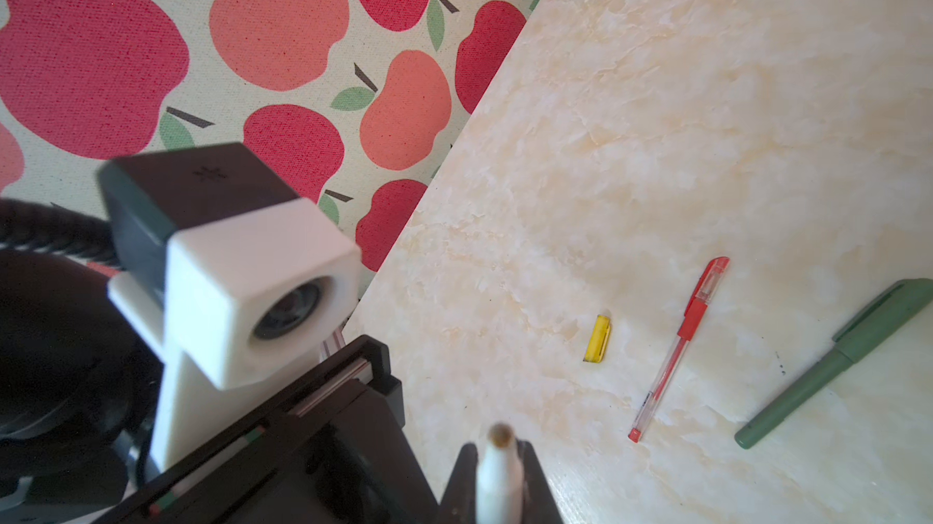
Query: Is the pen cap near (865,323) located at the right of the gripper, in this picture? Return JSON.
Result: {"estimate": true}
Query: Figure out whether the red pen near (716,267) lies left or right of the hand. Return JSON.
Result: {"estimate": "right"}
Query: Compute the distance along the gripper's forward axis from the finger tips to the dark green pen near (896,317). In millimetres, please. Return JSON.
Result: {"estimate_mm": 109}
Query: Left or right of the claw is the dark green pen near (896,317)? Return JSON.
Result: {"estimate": "right"}
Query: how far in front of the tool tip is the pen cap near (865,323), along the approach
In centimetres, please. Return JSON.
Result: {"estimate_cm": 11.3}
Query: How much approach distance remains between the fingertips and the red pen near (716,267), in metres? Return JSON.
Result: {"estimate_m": 0.185}
